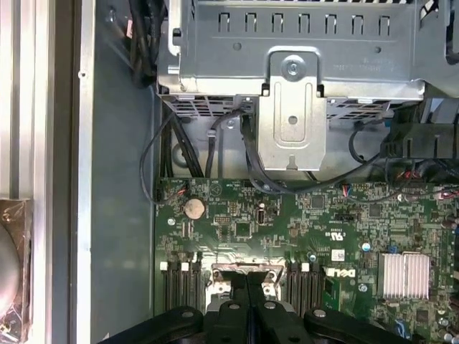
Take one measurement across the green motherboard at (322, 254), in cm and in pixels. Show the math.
Real size ≈ 30.4 cm
Opposite edges: (154, 236), (453, 268)
Apparent size = sqrt((453 - 154)^2 + (268 - 236)^2) = 301 px
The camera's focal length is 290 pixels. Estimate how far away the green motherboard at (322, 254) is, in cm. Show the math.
Depth = focal length * real size / apparent size = 290 * 30.4 / 301 = 29.3 cm
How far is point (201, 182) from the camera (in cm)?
28.6
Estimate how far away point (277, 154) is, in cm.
20.2
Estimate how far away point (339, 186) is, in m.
0.272
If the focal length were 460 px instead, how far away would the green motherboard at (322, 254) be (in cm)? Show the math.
Depth = focal length * real size / apparent size = 460 * 30.4 / 301 = 46.5 cm
